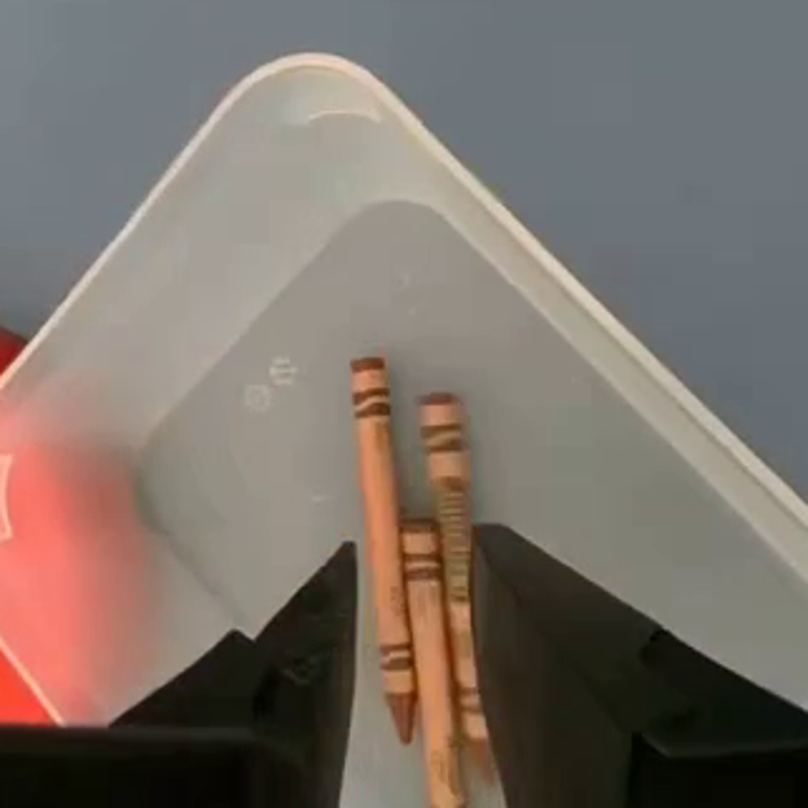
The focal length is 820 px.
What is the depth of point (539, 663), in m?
0.075
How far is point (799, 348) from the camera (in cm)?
17.3
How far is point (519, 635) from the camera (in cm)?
7.9
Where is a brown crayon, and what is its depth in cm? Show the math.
Pixel: (368, 368)
Opposite edges: (366, 358), (402, 741)
Span in pixels = √((402 - 366)² + (741 - 358)²) = 385 px
Real span ≈ 9.4 cm
Distance from the camera = focal length · real span / span in pixels = 820 · 9.4 / 385 = 20.0 cm
